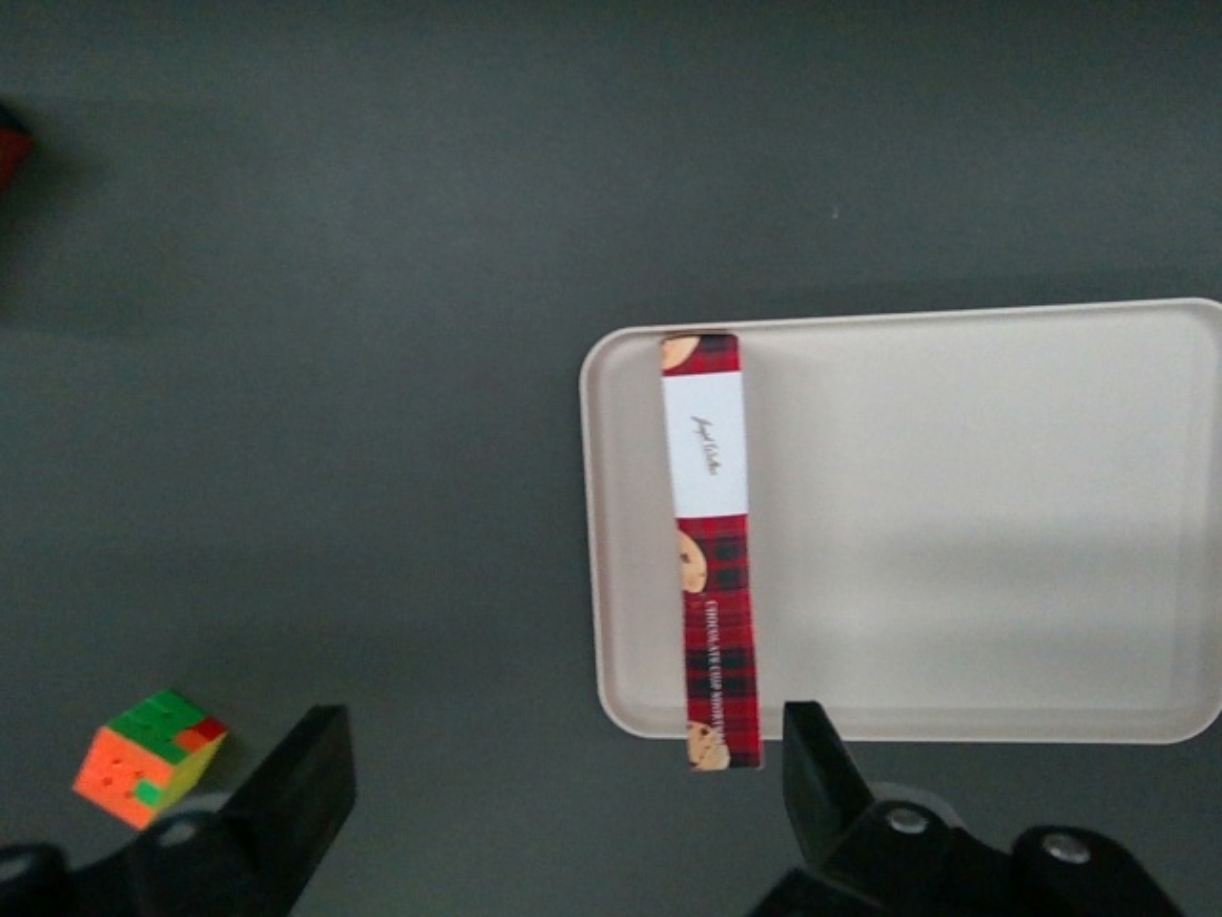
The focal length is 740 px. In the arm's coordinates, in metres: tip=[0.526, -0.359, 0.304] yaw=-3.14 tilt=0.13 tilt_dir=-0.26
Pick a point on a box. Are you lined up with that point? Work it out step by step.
Box: pixel (709, 549)
Going straight down, the gripper lands at: (654, 490)
Gap right in the image ≈ 0.033 m
Gap up in the image ≈ -0.019 m
Image right, in the arm's axes = (cos(yaw), sin(yaw)) = (cos(-3.14), sin(-3.14)) = (-1.000, -0.002)
Image up, in the arm's axes = (-sin(yaw), cos(yaw)) = (0.002, -1.000)
Move = gap right × image right + gap up × image up = 0.033 × (-1.000, -0.002) + (-0.019) × (0.002, -1.000) = (-0.033, 0.019) m
Target = tip + move = (0.526, -0.359) + (-0.033, 0.019) = (0.493, -0.340) m
Distance to move = √((-0.033)² + 0.019²) = 0.038 m
Lined up (within 0.02 m)? 0.038 ≥ 0.02, so no
